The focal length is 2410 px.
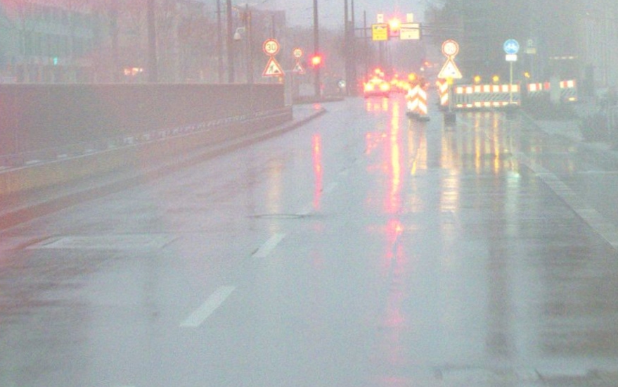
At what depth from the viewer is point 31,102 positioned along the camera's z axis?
96.2ft

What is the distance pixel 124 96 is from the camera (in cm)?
3739

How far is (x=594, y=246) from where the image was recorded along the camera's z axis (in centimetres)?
1969

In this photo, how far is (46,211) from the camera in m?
26.5

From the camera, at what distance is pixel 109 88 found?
35714mm
